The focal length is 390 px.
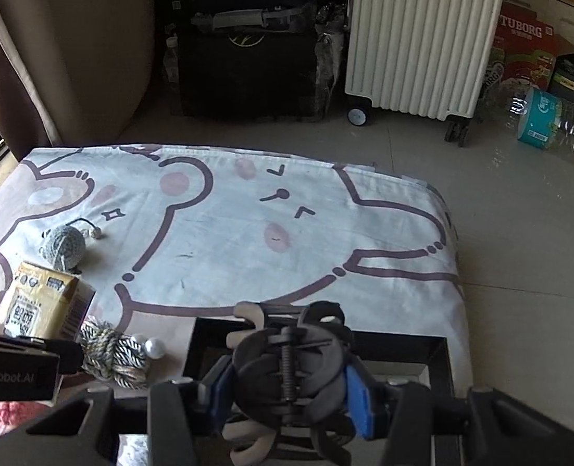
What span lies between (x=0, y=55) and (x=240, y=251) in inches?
20.74

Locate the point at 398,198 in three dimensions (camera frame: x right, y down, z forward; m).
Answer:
(0.146, -0.047, 0.496)

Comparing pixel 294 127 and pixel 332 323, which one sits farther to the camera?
pixel 294 127

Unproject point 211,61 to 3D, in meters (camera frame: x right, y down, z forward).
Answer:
(-0.183, -0.419, 0.865)

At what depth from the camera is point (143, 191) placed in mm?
505

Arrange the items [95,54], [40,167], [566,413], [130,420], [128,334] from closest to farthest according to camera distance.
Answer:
[130,420]
[128,334]
[566,413]
[40,167]
[95,54]

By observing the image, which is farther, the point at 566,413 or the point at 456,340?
the point at 566,413

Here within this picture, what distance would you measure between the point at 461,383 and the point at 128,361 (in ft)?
1.009

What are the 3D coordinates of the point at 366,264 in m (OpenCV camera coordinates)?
(0.087, 0.034, 0.417)

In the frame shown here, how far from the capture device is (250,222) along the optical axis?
46.1 centimetres

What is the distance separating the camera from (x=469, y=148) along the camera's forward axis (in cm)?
93.5

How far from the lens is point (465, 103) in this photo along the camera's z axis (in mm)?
868

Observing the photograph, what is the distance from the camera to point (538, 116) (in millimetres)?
885

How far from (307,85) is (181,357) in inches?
29.39

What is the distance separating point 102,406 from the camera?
7.3 centimetres

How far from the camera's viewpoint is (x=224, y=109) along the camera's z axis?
94.0 centimetres

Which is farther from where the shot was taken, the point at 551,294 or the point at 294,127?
the point at 294,127

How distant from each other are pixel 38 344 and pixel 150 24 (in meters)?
1.054

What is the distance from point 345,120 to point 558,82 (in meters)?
0.772

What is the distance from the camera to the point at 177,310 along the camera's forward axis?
36.9 cm

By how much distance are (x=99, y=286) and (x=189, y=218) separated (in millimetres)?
139

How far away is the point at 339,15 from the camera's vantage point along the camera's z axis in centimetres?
92.6

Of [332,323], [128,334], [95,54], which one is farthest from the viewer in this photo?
[95,54]
